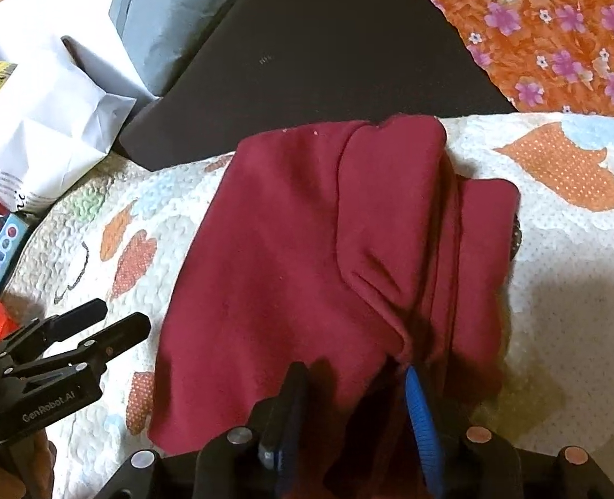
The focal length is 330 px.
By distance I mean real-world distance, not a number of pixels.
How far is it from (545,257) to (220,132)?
42.2 centimetres

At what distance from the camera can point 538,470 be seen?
0.053 metres

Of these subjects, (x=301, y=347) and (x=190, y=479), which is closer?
(x=190, y=479)

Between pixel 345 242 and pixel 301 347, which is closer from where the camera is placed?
pixel 301 347

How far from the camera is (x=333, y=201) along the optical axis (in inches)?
7.29

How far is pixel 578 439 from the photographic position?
98mm

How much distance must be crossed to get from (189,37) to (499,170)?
0.395 meters

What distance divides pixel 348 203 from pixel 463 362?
10.0 centimetres

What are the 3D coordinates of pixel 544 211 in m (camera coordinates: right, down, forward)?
(0.158, -0.031, 0.181)

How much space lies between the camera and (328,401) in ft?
0.367

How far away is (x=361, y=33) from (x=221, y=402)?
0.322m

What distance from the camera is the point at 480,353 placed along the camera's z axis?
0.435ft

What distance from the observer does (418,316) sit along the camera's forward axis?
13.4 cm

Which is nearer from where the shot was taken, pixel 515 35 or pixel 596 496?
pixel 596 496

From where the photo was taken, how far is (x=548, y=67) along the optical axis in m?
0.213

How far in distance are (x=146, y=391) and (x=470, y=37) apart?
0.433 m

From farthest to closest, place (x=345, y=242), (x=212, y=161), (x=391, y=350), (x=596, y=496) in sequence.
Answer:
(x=212, y=161)
(x=345, y=242)
(x=391, y=350)
(x=596, y=496)

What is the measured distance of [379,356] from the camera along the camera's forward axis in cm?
11.6

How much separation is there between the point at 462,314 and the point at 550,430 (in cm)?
7.7

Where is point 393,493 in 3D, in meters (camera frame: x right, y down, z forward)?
(0.033, 0.099, 0.105)

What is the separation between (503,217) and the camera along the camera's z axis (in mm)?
170

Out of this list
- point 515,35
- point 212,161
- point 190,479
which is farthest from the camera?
point 212,161

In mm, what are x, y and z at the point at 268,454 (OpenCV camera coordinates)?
(-10, 47, 66)
